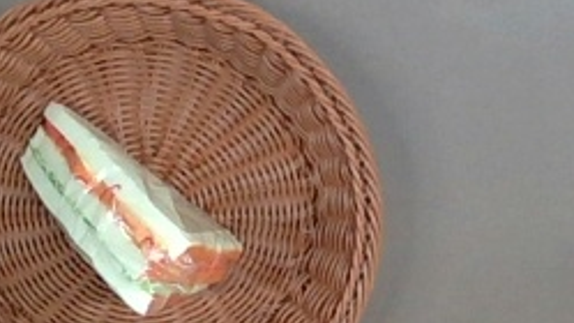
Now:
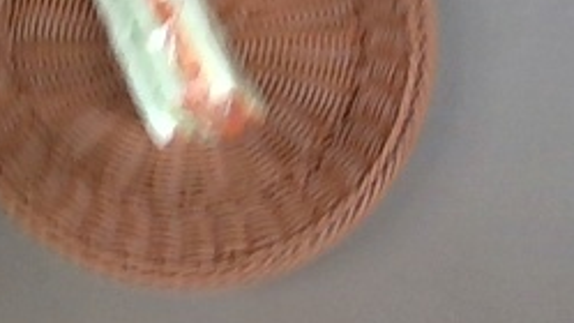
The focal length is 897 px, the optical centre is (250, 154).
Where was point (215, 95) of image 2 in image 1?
[175, 258]
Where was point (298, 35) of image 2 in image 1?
[242, 167]
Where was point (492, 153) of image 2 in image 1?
[464, 201]
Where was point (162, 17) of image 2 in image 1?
[106, 204]
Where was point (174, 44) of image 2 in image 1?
[123, 226]
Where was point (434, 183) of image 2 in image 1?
[424, 249]
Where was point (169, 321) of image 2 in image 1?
out of view
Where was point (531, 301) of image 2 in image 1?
out of view
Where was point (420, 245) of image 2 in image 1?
[436, 312]
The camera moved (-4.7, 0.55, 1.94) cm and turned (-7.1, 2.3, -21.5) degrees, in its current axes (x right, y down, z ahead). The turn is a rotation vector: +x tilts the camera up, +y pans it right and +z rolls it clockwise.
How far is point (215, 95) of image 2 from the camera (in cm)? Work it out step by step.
In image 1: (175, 258)
Lens distortion: small
Without the rotation = (175, 258) rotated by (7.1, -2.3, 21.5) degrees = (127, 108)
Parallax in x = 127 - 215 = -88 px
Pixels from centre = 127 - 250 = -123 px
Depth = (focal length * move right - pixels from centre * move ahead) / parallax = (897 * (-4.7) - (-123) * 1.94) / (-88) = (-4215.9 - (-238.62)) / (-88) = -3977.28 / (-88) = 45.2 cm
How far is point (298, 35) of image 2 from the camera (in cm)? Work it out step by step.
In image 1: (242, 167)
Lens distortion: small
Without the rotation = (242, 167) rotated by (7.1, -2.3, 21.5) degrees = (223, 47)
Parallax in x = 223 - 298 = -75 px
Pixels from centre = 223 - 250 = -27 px
Depth = (focal length * move right - pixels from centre * move ahead) / parallax = (897 * (-4.7) - (-27) * 1.94) / (-75) = (-4215.9 - (-52.38)) / (-75) = -4163.52 / (-75) = 55.5 cm
